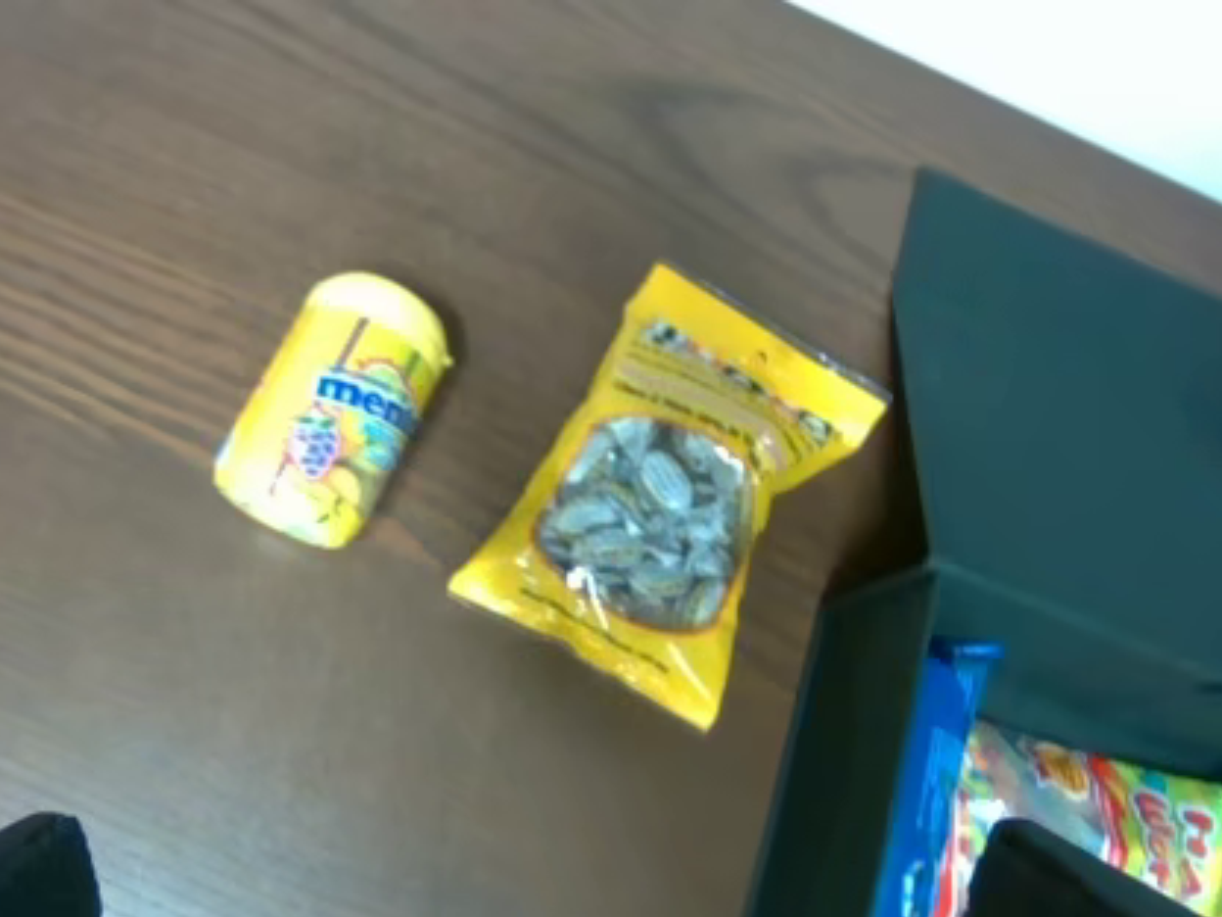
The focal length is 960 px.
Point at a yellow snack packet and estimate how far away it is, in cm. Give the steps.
Position in the image: (724, 412)
Edge pixels: (581, 653), (761, 323)
Apparent span = sqrt((761 - 581)^2 + (653 - 323)^2) = 376 px
Real span ≈ 15.8 cm
Distance = focal length * real span / apparent span = 960 * 15.8 / 376 = 40.3 cm
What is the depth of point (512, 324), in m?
0.415
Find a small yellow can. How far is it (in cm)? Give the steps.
Position in the image: (324, 427)
Edge pixels: (271, 523), (401, 289)
Apparent span = sqrt((401 - 271)^2 + (523 - 289)^2) = 268 px
Real span ≈ 9.6 cm
Distance = focal length * real span / apparent span = 960 * 9.6 / 268 = 34.4 cm
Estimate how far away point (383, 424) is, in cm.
33.8
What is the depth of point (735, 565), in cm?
36.9
